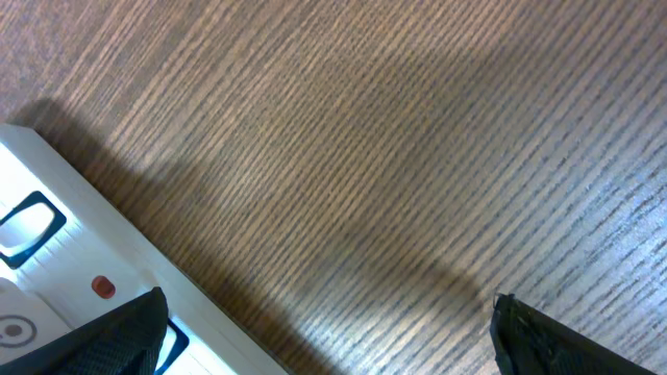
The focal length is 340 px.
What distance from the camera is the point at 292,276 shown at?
0.369 ft

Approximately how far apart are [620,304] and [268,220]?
0.356 feet

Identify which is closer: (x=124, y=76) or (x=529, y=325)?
(x=529, y=325)

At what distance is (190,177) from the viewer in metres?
0.117

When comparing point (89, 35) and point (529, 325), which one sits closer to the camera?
point (529, 325)

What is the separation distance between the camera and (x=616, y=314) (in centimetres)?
9.7

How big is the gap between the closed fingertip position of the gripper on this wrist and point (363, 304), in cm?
1.8

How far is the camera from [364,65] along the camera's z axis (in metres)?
0.107

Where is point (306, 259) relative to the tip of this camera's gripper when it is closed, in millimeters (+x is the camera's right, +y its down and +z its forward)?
(-8, -11, 17)

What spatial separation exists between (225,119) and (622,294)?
0.133 metres

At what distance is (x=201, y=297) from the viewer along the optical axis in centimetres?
11.4

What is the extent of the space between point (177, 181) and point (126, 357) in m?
0.058

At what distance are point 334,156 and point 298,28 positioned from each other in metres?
0.043

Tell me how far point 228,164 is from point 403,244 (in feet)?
0.209

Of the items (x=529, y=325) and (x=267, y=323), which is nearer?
(x=529, y=325)

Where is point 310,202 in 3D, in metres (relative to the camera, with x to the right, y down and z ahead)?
(-0.007, 0.005, 0.111)

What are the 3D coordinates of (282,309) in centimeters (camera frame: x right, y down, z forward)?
(-1.6, 4.2, 11.4)

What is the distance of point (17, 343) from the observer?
0.077 m

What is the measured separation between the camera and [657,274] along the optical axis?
0.095m

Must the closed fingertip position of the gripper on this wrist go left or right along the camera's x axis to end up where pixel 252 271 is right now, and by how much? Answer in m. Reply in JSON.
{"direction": "left", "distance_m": 0.026}

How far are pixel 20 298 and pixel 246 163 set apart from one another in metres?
0.069

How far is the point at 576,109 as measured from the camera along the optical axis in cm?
9.7

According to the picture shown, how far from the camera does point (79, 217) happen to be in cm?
10.5

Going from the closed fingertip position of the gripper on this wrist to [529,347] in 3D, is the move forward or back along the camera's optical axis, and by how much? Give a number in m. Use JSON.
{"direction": "back", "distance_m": 0.017}

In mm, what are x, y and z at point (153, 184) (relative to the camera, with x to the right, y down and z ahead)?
(-63, -1, 120)
